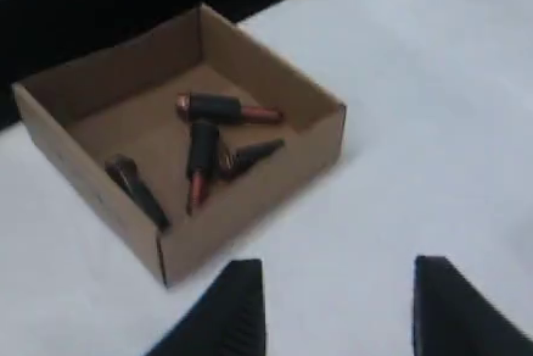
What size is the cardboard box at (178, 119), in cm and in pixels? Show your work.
Real size ≈ 15.7 cm
Edges: (81, 194), (270, 50)
Size in pixels = √((270 − 81)² + (194 − 50)²) = 238 px
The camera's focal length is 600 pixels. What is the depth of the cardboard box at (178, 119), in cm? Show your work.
Distance = focal length × real size ÷ size in pixels = 600 × 15.7 ÷ 238 = 39.6 cm
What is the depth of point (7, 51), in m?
0.45
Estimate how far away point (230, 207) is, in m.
0.36
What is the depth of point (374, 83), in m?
0.50
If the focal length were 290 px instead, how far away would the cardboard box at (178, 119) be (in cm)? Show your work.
Distance = focal length × real size ÷ size in pixels = 290 × 15.7 ÷ 238 = 19.1 cm
